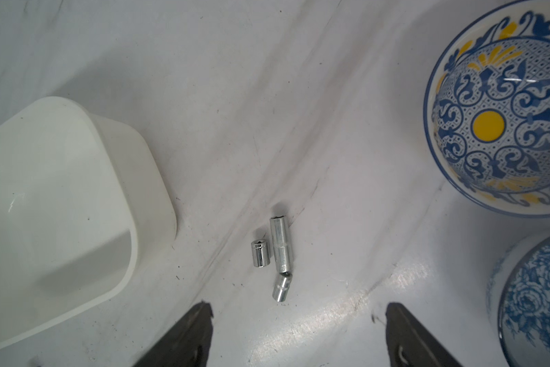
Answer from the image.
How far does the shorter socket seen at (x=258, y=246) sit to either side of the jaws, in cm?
4.2 centimeters to the left
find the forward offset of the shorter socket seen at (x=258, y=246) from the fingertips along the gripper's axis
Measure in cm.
11.3 centimeters
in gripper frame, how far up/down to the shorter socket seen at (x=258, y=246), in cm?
6.3 centimeters down
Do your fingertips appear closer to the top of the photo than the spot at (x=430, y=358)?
yes
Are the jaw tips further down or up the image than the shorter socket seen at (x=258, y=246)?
down
